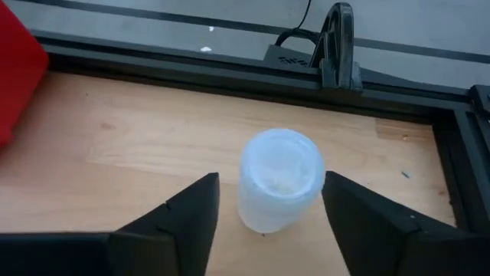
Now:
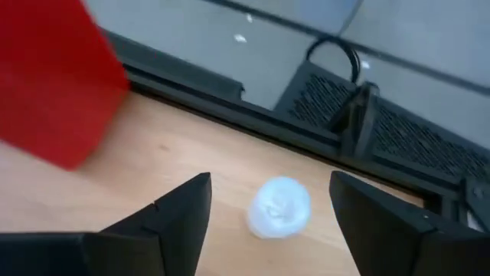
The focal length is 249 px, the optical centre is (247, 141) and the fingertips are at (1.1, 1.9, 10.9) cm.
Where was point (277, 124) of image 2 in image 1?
[243, 69]
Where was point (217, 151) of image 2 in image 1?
[177, 119]
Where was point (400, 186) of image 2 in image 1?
[399, 114]
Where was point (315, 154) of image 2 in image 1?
[295, 98]
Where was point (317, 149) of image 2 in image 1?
[295, 89]
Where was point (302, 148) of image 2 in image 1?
[278, 94]
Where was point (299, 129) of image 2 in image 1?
[270, 70]
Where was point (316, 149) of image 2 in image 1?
[294, 89]
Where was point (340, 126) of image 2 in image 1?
[317, 60]
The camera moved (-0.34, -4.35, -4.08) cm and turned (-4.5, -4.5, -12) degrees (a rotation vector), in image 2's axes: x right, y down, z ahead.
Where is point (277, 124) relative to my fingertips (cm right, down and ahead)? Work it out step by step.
Same point in image 1: (243, 69)
Lens distortion: small
Corrected for the turn = (243, 69) rotated by (4.5, 4.5, 12) degrees = (280, 50)
Shift in y = 50 - 124 = -74 px
Pixels from centre = 50 - 141 = -91 px
Depth = (focal length * move down - pixels from centre * move ahead) / shift = (249 * (-4.35) - (-91) * (-4.08)) / (-74) = (-1083.15 - 371.28) / (-74) = -1454.43 / (-74) = 19.7 cm
Right of the camera = (x - centre x) * depth / focal length = (277 - 247) * 19.7 / 249 = 2.4 cm
Down from the camera = (y - centre y) * depth / focal length = (124 - 141) * 19.7 / 249 = -1.3 cm
Offset = (right, down, depth) - fingertips = (2.4, -1.3, 19.7) - (1.1, 1.9, 10.9) = (1.3, -3.2, 8.8) cm
Between the fingers? no
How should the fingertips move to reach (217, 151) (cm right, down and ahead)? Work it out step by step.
Same point in image 1: (177, 119)
Lens distortion: small
Corrected for the turn = (177, 119) rotated by (4.5, 4.5, 12) degrees = (205, 88)
Shift in y = 88 - 151 = -63 px
Pixels from centre = 88 - 141 = -53 px
Depth = (focal length * move down - pixels from centre * move ahead) / shift = (249 * (-4.35) - (-53) * (-4.08)) / (-63) = (-1083.15 - 216.24) / (-63) = -1299.39 / (-63) = 20.6 cm
Right of the camera = (x - centre x) * depth / focal length = (217 - 247) * 20.6 / 249 = -2.5 cm
Down from the camera = (y - centre y) * depth / focal length = (151 - 141) * 20.6 / 249 = 0.8 cm
Offset = (right, down, depth) - fingertips = (-2.5, 0.8, 20.6) - (1.1, 1.9, 10.9) = (-3.6, -1.1, 9.7) cm
Between the fingers? no
